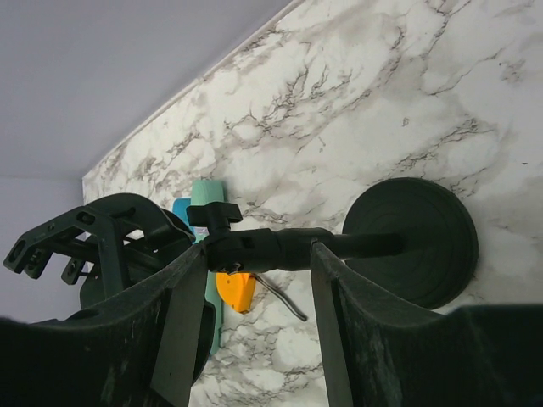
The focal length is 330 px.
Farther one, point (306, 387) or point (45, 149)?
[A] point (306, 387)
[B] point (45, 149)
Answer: [B]
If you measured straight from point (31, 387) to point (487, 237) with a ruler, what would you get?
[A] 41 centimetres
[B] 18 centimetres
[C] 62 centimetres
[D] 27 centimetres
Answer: [D]
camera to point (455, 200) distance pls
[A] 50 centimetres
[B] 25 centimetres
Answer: [B]
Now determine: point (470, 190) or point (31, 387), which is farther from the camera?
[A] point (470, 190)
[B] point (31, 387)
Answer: [A]
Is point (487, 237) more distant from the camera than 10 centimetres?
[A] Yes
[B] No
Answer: [A]
